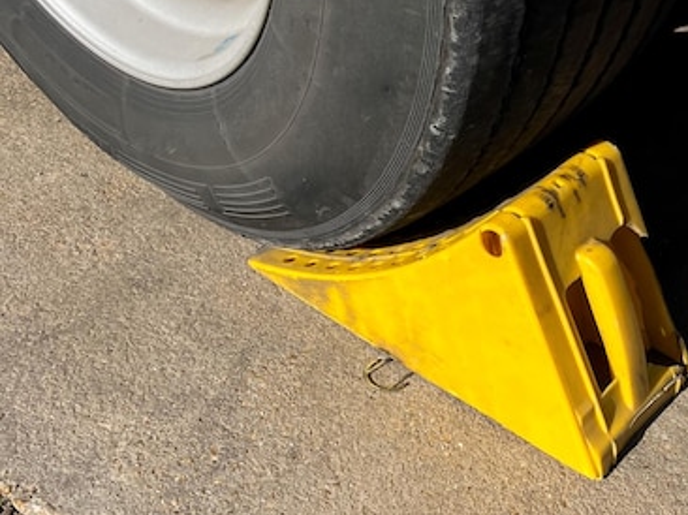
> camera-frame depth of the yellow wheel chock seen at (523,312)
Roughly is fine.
~143 centimetres
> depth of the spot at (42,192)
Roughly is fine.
~174 centimetres
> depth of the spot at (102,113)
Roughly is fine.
~159 centimetres
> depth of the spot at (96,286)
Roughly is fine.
~164 centimetres
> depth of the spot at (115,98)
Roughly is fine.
~157 centimetres
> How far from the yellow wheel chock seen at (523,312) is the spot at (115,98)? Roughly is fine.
~38 centimetres
